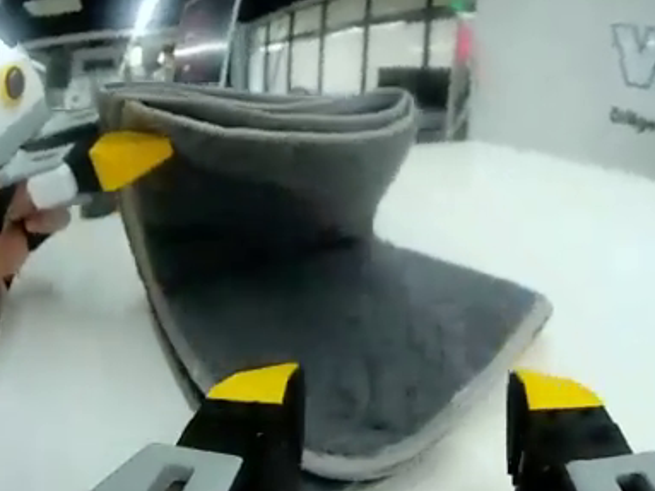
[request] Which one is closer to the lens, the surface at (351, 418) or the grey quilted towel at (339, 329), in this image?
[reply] The surface at (351, 418)
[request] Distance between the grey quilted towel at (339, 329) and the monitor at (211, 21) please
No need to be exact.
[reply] 0.68 metres
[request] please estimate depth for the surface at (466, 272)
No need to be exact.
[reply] 0.24 metres
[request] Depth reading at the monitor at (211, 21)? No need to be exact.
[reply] 0.60 metres
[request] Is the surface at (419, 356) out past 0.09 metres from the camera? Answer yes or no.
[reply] Yes
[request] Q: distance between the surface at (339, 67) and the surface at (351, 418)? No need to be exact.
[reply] 4.94 metres
